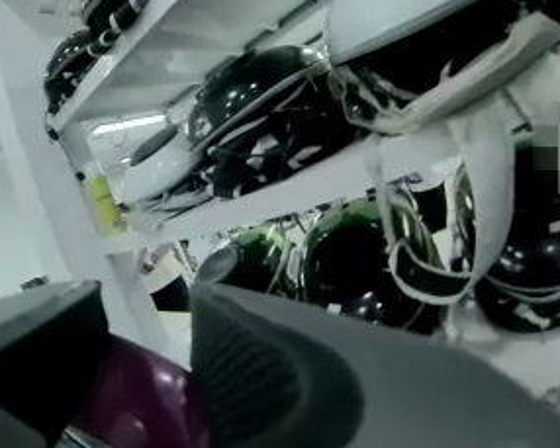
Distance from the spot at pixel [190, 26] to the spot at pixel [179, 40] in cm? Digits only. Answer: 5.5
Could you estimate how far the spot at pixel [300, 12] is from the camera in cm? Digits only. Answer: 84.3
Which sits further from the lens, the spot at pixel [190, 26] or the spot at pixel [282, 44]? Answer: spot at pixel [282, 44]
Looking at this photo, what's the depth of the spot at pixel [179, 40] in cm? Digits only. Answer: 59.2
